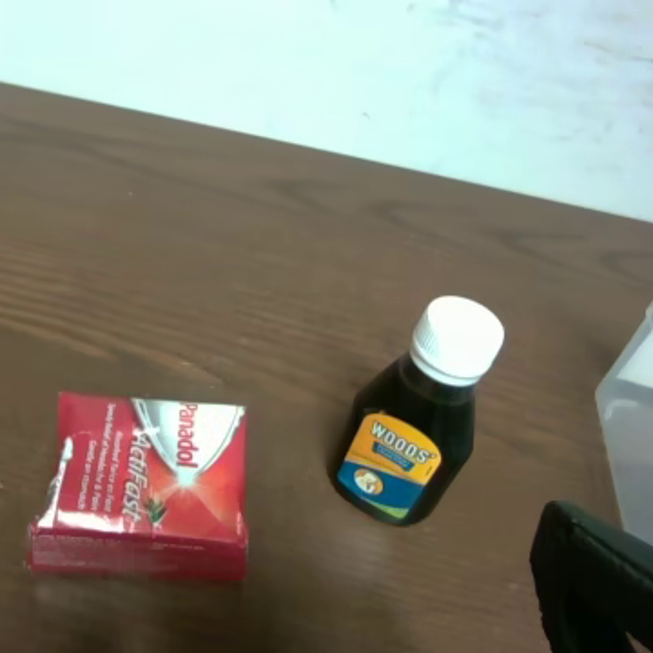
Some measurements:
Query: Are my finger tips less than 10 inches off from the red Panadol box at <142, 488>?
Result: Yep.
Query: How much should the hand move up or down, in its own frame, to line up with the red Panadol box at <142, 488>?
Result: 3.5 inches down.
